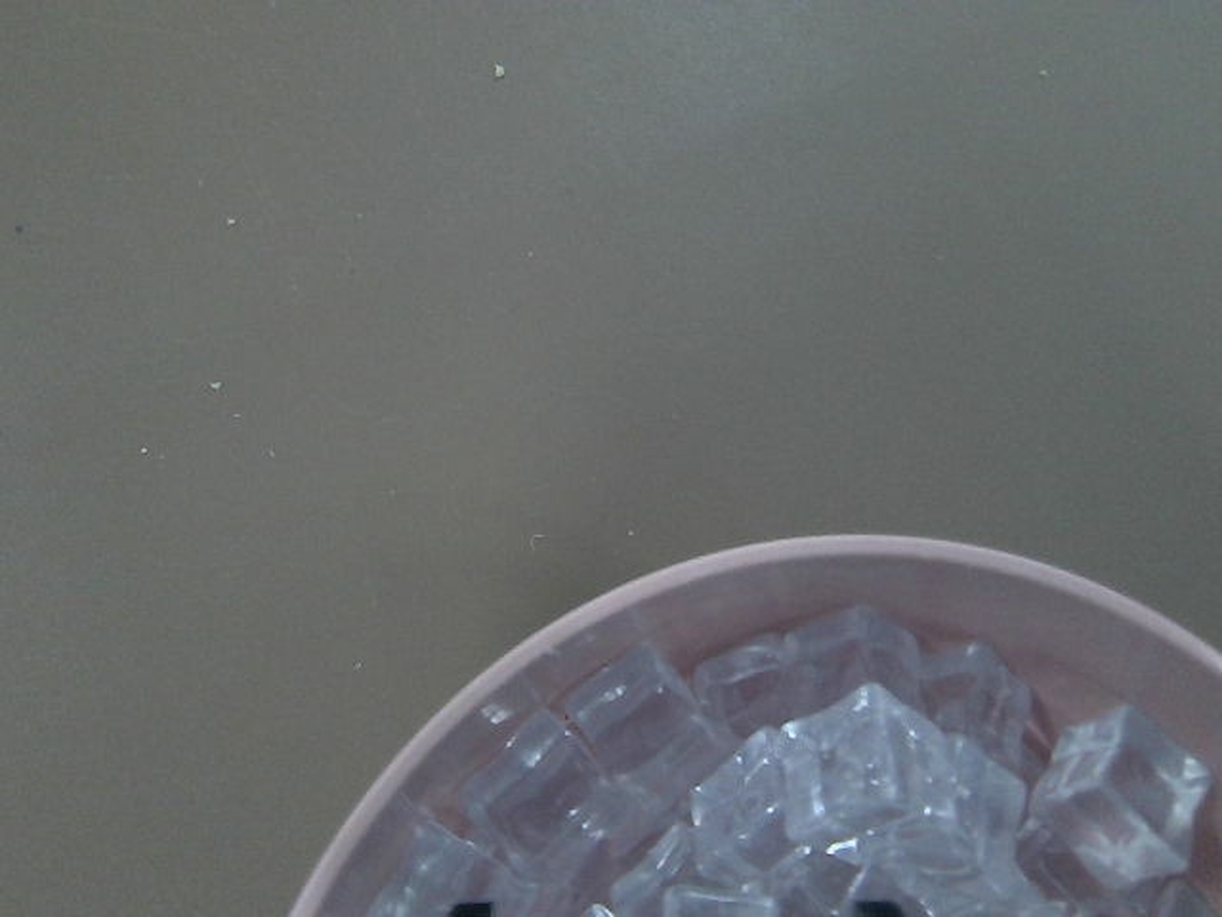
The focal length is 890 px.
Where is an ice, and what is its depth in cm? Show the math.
Location: (1117, 793)
Edges: (1073, 850), (1178, 745)
Span in pixels = sqrt((1178 - 1073)^2 + (850 - 745)^2) = 148 px
Real span: about 2.8 cm
Depth = focal length * real span / span in pixels = 890 * 2.8 / 148 = 16.8 cm
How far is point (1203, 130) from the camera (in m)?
0.290
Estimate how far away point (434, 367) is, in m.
0.251
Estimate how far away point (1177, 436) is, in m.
0.264
